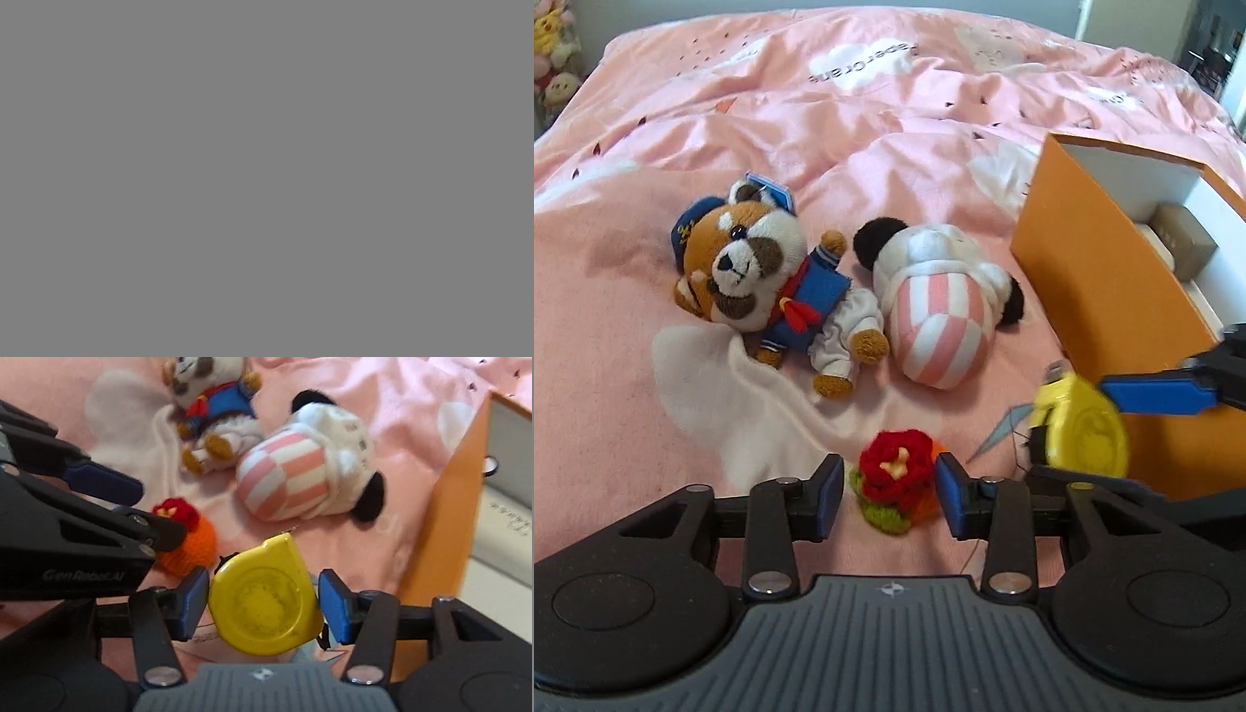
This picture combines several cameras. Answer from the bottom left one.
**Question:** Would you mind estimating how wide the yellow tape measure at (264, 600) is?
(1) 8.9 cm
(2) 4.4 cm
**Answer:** (2)

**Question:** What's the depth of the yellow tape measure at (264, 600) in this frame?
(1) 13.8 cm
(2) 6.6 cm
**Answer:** (1)

